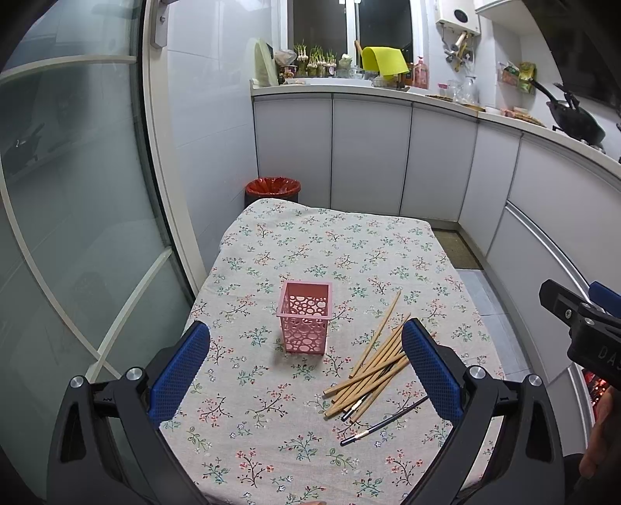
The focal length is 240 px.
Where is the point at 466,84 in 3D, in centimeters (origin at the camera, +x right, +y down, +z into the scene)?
(111.8, -120.2, 104.7)

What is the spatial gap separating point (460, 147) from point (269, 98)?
40.68 inches

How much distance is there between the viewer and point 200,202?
721 millimetres

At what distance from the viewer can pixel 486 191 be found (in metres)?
0.919

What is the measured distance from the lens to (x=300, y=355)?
1.238ft

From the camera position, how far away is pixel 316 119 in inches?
40.97

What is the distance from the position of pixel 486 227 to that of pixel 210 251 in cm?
125.9

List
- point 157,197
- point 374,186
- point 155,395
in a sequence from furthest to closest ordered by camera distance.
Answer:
point 374,186 > point 157,197 > point 155,395

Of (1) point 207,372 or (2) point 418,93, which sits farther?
(2) point 418,93

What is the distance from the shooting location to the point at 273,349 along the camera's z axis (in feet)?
1.272

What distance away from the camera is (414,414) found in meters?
0.272

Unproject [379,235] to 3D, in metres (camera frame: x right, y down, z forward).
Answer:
(0.213, -0.062, 0.672)

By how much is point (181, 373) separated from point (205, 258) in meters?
0.763

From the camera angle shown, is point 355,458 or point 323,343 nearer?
point 355,458

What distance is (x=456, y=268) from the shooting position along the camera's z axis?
40.83 inches

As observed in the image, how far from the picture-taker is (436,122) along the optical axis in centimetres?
95.1

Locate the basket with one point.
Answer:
(306, 317)

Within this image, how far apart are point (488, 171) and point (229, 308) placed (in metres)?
1.261
